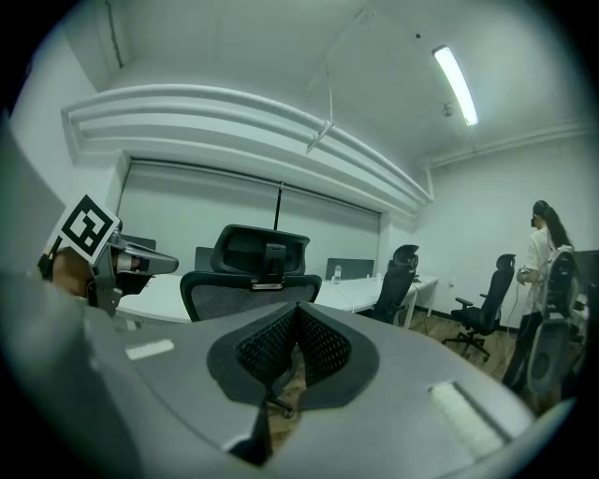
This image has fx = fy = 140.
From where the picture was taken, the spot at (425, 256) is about 208 cm away.
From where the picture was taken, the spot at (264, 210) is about 146 cm away.
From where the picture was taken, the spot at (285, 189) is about 154 cm away.
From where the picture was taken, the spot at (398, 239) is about 208 cm away.
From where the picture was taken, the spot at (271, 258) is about 38 cm away.
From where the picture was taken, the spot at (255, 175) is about 138 cm away.
